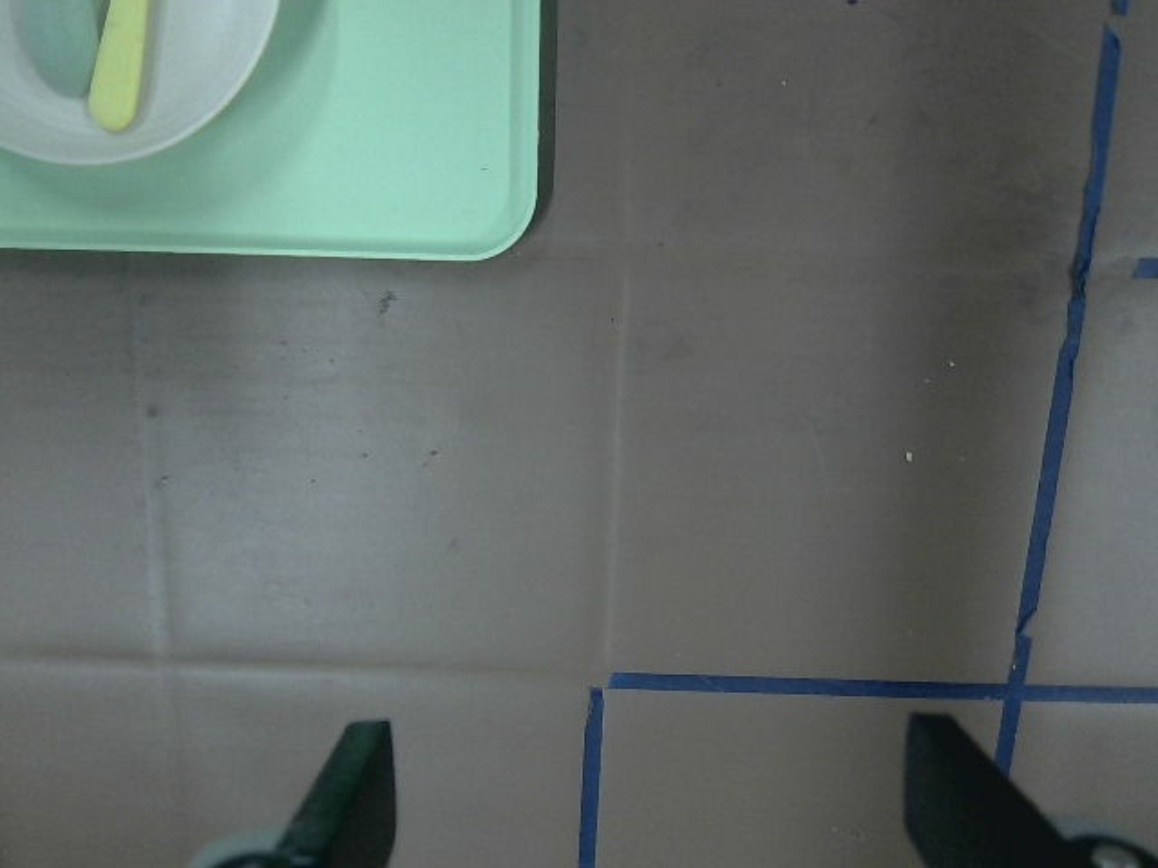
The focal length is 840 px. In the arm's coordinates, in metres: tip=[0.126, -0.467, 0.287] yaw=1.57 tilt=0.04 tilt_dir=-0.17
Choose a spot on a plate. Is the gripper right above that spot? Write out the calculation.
Plate: at (207, 44)
Going straight down, the gripper lands at: (610, 461)
Error right in the picture ≈ -0.191 m
Error up in the picture ≈ 0.210 m
Picture right, in the arm's axes = (cos(yaw), sin(yaw)) = (cos(1.57), sin(1.57)) = (0.001, 1.000)
Picture up, in the arm's axes = (-sin(yaw), cos(yaw)) = (-1.000, 0.001)
Move = error right × picture right + error up × picture up = -0.191 × (0.001, 1.000) + 0.210 × (-1.000, 0.001) = (-0.210, -0.191) m
New position = tip + move = (0.126, -0.467) + (-0.210, -0.191) = (-0.084, -0.658) m
Distance to move = √((-0.210)² + (-0.191)²) = 0.284 m
Lined up (within 0.02 m)? 0.284 ≥ 0.02, so no
